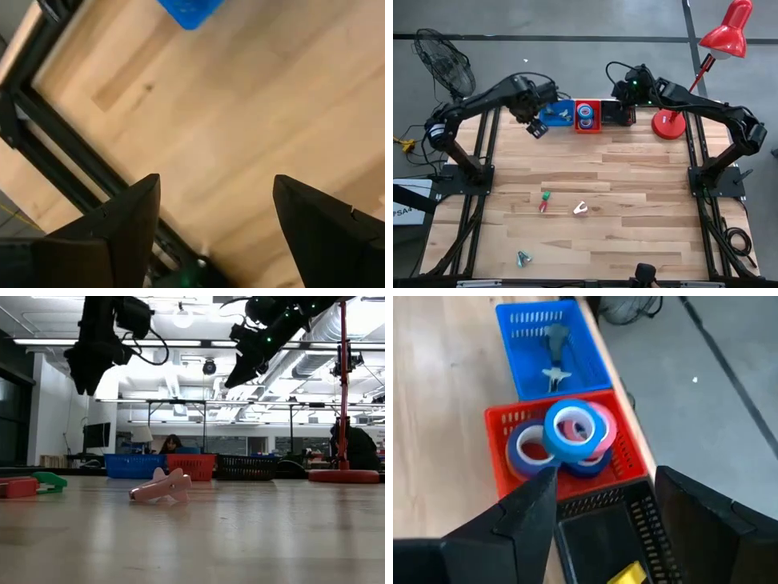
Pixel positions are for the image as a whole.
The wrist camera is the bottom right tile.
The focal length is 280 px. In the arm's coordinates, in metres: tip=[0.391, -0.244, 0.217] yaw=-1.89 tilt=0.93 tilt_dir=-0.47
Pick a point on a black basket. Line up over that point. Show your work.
Black basket: at (596, 541)
Going straight down, the gripper lands at: (558, 545)
Error right in the image: about 0.045 m
Error up in the image: about 0.013 m
Image right, in the arm's axes = (cos(yaw), sin(yaw)) = (cos(-1.89), sin(-1.89)) = (-0.314, -0.949)
Image up, in the arm's axes = (-sin(yaw), cos(yaw)) = (0.949, -0.314)
Move = error right * image right + error up * image up = 0.045 * (-0.314, -0.949) + 0.013 * (0.949, -0.314) = (-0.002, -0.047) m
New position = tip + move = (0.391, -0.244) + (-0.002, -0.047) = (0.389, -0.291) m
Distance to move = sqrt((-0.002)^2 + (-0.047)^2) = 0.047 m
Lined up already (within 0.02 m)? 0.047 >= 0.02, so no
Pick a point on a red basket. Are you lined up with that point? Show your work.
Red basket: at (496, 421)
Going straight down, the gripper lands at: (558, 545)
Error right in the image: about -0.074 m
Error up in the image: about 0.123 m
Image right, in the arm's axes = (cos(yaw), sin(yaw)) = (cos(-1.89), sin(-1.89)) = (-0.314, -0.949)
Image up, in the arm's axes = (-sin(yaw), cos(yaw)) = (0.949, -0.314)
Move = error right * image right + error up * image up = -0.074 * (-0.314, -0.949) + 0.123 * (0.949, -0.314) = (0.140, 0.032) m
New position = tip + move = (0.391, -0.244) + (0.140, 0.032) = (0.531, -0.212) m
Distance to move = sqrt(0.140^2 + 0.032^2) = 0.144 m
Lined up (within 0.02 m)? 0.144 >= 0.02, so no
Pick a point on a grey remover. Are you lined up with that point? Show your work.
Grey remover: at (555, 355)
Going straight down, the gripper lands at: (558, 545)
Error right in the image: about -0.017 m
Error up in the image: about 0.256 m
Image right, in the arm's axes = (cos(yaw), sin(yaw)) = (cos(-1.89), sin(-1.89)) = (-0.314, -0.949)
Image up, in the arm's axes = (-sin(yaw), cos(yaw)) = (0.949, -0.314)
Move = error right * image right + error up * image up = -0.017 * (-0.314, -0.949) + 0.256 * (0.949, -0.314) = (0.248, -0.064) m
New position = tip + move = (0.391, -0.244) + (0.248, -0.064) = (0.639, -0.308) m
Distance to move = sqrt(0.248^2 + (-0.064)^2) = 0.256 m
Lined up (within 0.02 m)? 0.256 >= 0.02, so no
